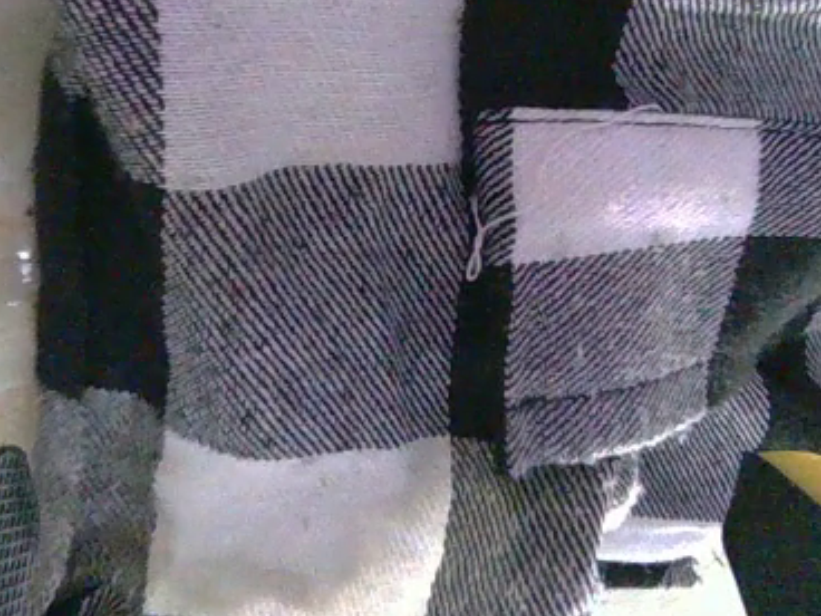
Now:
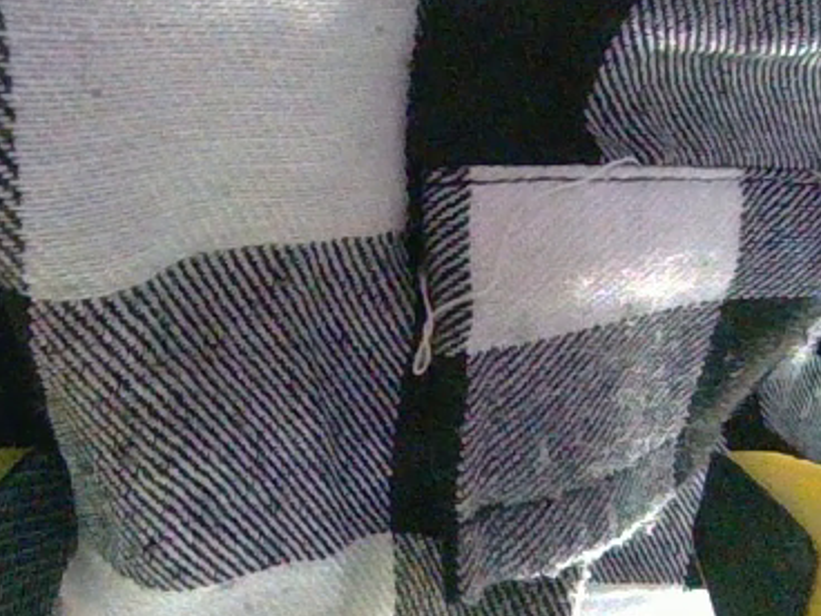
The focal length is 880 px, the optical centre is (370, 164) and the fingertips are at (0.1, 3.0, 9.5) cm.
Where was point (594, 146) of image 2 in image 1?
[621, 94]
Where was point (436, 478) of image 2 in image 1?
[487, 371]
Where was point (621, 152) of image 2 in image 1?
[645, 100]
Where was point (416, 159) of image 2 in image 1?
[467, 102]
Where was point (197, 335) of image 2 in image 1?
[287, 236]
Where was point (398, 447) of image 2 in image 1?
[455, 356]
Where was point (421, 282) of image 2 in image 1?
[473, 205]
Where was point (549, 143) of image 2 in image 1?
[581, 90]
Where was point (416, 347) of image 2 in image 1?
[468, 258]
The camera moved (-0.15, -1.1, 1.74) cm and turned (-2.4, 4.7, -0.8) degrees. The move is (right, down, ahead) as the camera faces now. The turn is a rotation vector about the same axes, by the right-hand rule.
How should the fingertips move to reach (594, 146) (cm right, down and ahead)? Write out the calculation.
In image 1: (621, 94)
Lens distortion: small
Corrected for the turn = (621, 94) rotated by (2.4, -4.7, 0.8) degrees = (547, 61)
Shift in y = 61 - 146 = -85 px
Pixels from centre = 61 - 164 = -103 px
Depth = (focal length * move down - pixels from centre * move ahead) / shift = (880 * (-1.1) - (-103) * 1.74) / (-85) = (-968 - (-179.22)) / (-85) = -788.78 / (-85) = 9.3 cm
Right of the camera = (x - centre x) * depth / focal length = (594 - 370) * 9.3 / 880 = 2.4 cm
Down from the camera = (y - centre y) * depth / focal length = (146 - 164) * 9.3 / 880 = -0.2 cm
Offset = (right, down, depth) - fingertips = (2.4, -0.2, 9.3) - (0.1, 3.0, 9.5) = (2.3, -3.2, -0.2) cm
Between the fingers? no
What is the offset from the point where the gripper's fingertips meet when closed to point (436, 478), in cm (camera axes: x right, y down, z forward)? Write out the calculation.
In image 1: (487, 371)
Lens distortion: small
Corrected for the turn = (487, 371) rotated by (2.4, -4.7, 0.8) degrees = (411, 332)
Shift in y = 332 - 478 = -146 px
Pixels from centre = 332 - 164 = 168 px
Depth = (focal length * move down - pixels from centre * move ahead) / shift = (880 * (-1.1) - 168 * 1.74) / (-146) = (-968 - 292.32) / (-146) = -1260.32 / (-146) = 8.6 cm
Right of the camera = (x - centre x) * depth / focal length = (436 - 370) * 8.6 / 880 = 0.6 cm
Down from the camera = (y - centre y) * depth / focal length = (478 - 164) * 8.6 / 880 = 3.1 cm
Offset = (right, down, depth) - fingertips = (0.6, 3.1, 8.6) - (0.1, 3.0, 9.5) = (0.5, 0.1, -0.9) cm
Between the fingers? yes
